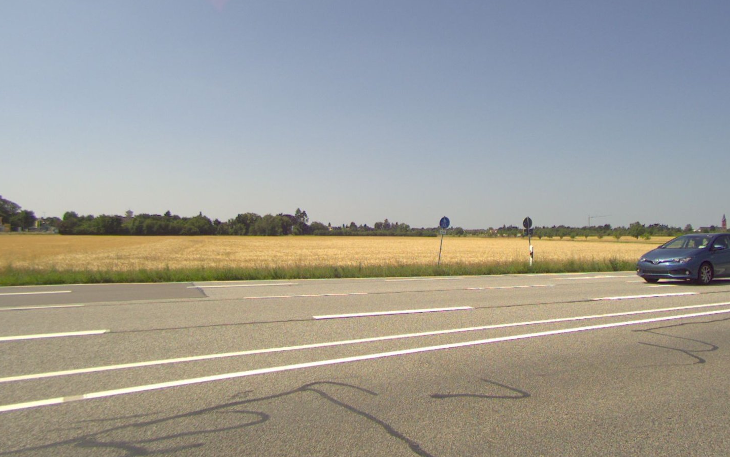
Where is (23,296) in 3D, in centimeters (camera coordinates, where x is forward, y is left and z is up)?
(1097, 740, -141)

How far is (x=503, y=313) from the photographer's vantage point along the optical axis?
8128 mm

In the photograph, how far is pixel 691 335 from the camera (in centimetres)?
670

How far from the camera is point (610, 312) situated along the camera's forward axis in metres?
8.42

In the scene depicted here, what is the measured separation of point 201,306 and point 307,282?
509 centimetres

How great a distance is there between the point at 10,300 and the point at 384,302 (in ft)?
24.4

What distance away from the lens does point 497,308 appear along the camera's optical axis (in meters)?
8.63

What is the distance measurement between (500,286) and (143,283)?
9999 mm

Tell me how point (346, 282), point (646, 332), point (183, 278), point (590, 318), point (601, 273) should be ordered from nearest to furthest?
1. point (646, 332)
2. point (590, 318)
3. point (346, 282)
4. point (183, 278)
5. point (601, 273)

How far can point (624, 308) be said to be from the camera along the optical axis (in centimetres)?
877

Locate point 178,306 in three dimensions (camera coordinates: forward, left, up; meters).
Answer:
(8.80, 3.25, -1.30)

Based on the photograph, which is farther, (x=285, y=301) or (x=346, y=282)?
(x=346, y=282)

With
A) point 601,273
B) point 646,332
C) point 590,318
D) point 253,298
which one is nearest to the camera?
point 646,332

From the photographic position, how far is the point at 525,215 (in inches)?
1078

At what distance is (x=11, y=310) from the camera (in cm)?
869

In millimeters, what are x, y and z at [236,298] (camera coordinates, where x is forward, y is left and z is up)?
(10207, 2608, -1356)

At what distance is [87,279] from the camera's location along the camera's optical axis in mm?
15409

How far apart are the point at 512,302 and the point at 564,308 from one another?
91 centimetres

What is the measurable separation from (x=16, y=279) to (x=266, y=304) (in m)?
10.0

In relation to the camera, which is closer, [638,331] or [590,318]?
[638,331]

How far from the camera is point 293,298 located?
10.2 m

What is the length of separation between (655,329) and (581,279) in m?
8.09

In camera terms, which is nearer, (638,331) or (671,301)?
(638,331)
